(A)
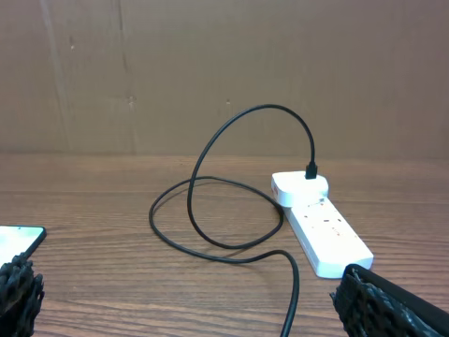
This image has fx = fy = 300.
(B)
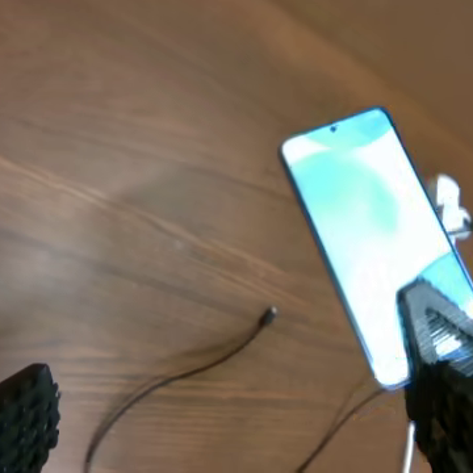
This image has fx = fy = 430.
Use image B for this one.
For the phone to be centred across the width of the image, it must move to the left.
